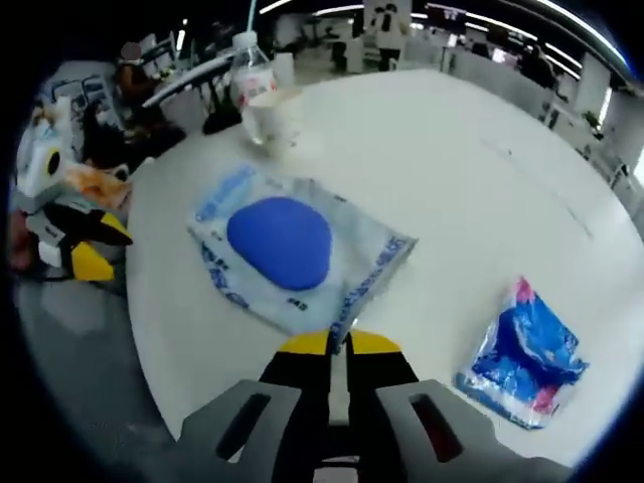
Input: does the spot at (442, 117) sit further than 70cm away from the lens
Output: no
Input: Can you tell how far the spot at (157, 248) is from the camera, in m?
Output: 0.194
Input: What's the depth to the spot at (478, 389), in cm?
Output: 9.3
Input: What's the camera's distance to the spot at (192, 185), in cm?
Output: 25.4
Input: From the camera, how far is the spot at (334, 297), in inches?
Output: 5.7
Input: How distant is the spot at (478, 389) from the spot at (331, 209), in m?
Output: 0.191
